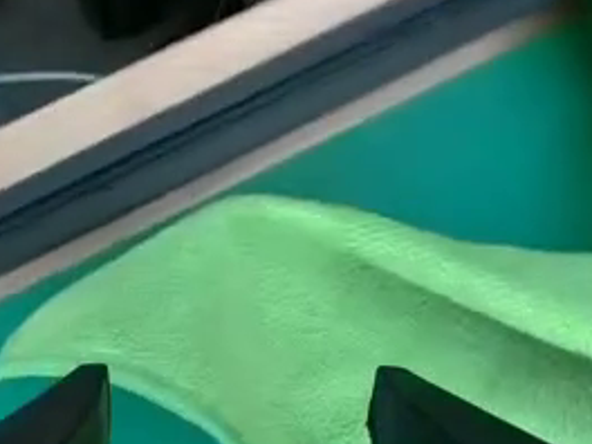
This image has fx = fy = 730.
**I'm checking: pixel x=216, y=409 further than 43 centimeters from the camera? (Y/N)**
N

